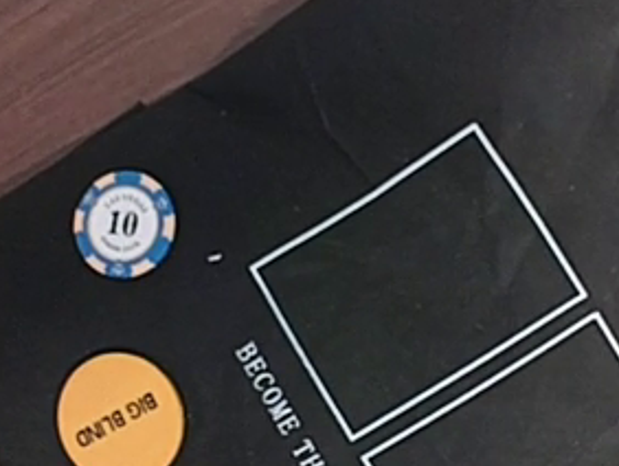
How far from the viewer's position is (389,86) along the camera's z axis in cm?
25.5

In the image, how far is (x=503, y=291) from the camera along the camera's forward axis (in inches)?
9.63

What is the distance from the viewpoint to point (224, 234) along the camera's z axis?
0.268m

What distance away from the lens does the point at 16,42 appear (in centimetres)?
30.7

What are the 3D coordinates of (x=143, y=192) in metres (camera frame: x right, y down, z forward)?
(-0.063, -0.015, 0.277)

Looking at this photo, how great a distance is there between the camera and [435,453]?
0.241 meters

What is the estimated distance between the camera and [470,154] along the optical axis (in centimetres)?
24.9

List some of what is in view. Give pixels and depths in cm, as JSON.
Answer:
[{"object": "blue chip", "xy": [126, 223], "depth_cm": 27.5}]

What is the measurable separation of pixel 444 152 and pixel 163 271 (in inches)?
4.34

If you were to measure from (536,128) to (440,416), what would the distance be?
0.104 metres

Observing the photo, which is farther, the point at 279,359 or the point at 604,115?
the point at 279,359

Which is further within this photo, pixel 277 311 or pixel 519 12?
pixel 277 311

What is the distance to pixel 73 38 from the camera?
30.1 cm

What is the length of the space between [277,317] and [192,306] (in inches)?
1.27

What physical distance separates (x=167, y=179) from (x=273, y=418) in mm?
97

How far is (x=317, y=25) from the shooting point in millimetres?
262

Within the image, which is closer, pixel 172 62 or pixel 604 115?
pixel 604 115

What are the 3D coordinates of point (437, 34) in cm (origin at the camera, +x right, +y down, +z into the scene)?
(4.3, -6.9, 24.7)
